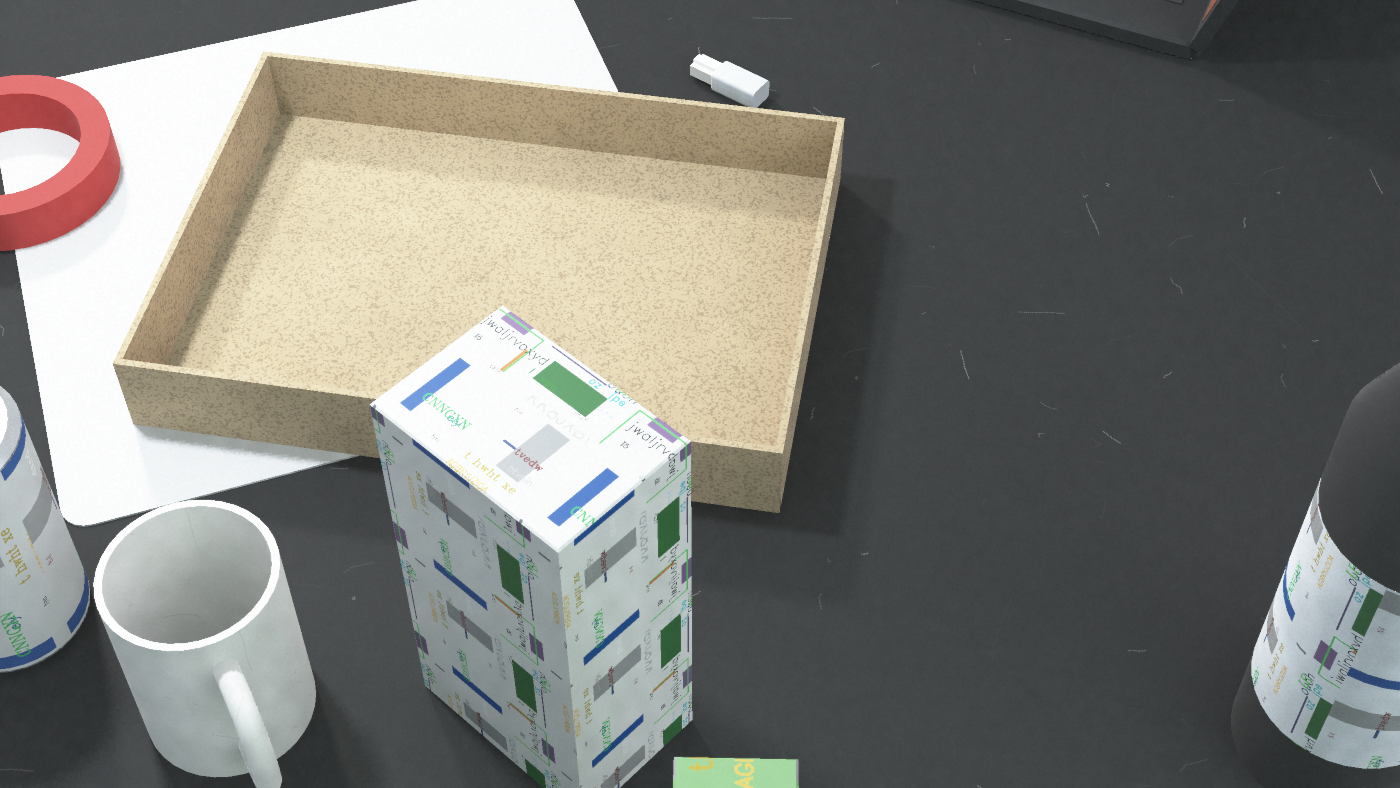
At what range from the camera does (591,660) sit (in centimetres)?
70.6

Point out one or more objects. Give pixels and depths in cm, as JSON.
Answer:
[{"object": "mug", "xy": [198, 597], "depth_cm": 81.0}, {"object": "box", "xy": [543, 552], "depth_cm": 65.1}]

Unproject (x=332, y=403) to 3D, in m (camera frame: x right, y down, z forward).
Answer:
(-0.162, 0.004, 0.874)

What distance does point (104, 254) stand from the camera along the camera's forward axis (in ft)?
3.220

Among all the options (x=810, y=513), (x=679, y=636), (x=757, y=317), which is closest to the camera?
(x=679, y=636)

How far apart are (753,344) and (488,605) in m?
0.265

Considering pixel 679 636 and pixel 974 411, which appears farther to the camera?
pixel 974 411

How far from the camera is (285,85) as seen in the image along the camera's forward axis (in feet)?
3.371

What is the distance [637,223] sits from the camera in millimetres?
991

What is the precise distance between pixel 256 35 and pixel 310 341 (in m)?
0.236

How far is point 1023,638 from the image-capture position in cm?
83.7

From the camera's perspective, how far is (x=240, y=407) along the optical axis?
2.911 ft

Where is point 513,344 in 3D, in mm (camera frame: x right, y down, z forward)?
(-66, -17, 700)

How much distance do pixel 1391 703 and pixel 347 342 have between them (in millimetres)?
492

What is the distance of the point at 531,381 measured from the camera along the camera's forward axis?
2.260ft

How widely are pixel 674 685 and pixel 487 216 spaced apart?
1.027ft

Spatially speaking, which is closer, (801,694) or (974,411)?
(801,694)

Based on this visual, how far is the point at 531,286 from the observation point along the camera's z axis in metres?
0.963
